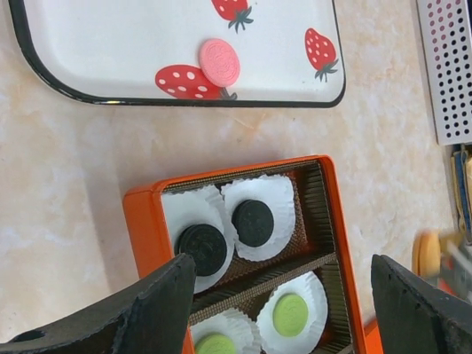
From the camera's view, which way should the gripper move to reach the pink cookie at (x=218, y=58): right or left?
Left

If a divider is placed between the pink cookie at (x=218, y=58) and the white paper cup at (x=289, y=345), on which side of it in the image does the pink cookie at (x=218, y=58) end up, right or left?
Left

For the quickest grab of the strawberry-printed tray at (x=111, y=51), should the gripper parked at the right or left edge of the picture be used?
Left

